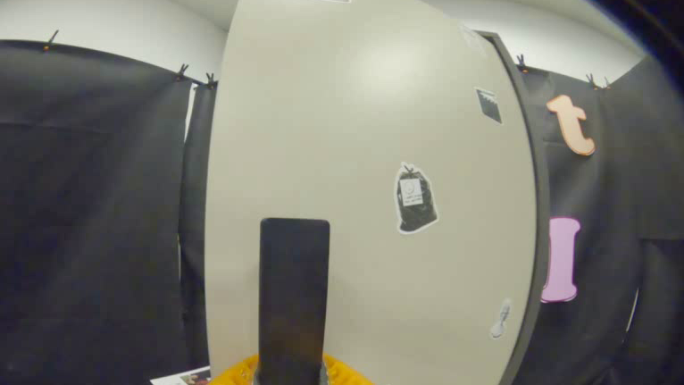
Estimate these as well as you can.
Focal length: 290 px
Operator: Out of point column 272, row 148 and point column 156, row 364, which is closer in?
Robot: Depth-wise, of point column 272, row 148 and point column 156, row 364, the nearer is point column 272, row 148.
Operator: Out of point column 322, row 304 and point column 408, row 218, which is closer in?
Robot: Depth-wise, of point column 322, row 304 and point column 408, row 218, the nearer is point column 322, row 304.
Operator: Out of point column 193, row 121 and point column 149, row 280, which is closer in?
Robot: Depth-wise, of point column 193, row 121 and point column 149, row 280, the nearer is point column 149, row 280.
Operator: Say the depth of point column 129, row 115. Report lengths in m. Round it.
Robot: From where the picture was taken, point column 129, row 115 is about 0.86 meters away.
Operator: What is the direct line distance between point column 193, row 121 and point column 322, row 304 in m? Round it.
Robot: Point column 322, row 304 lies at a distance from point column 193, row 121 of about 1.26 meters.
